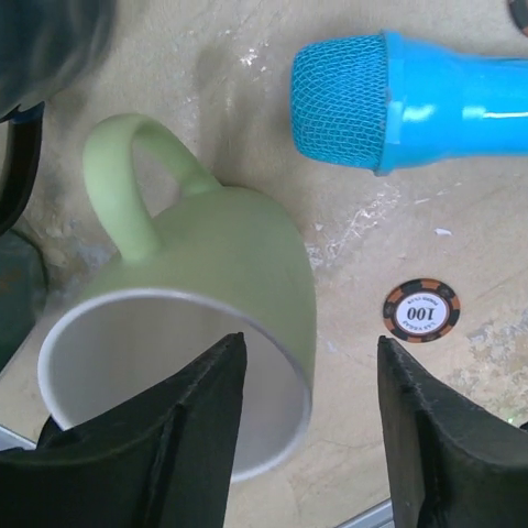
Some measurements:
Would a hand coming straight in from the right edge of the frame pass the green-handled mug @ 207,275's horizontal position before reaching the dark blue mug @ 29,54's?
yes

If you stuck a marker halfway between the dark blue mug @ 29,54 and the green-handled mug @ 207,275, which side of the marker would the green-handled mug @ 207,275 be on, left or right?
right

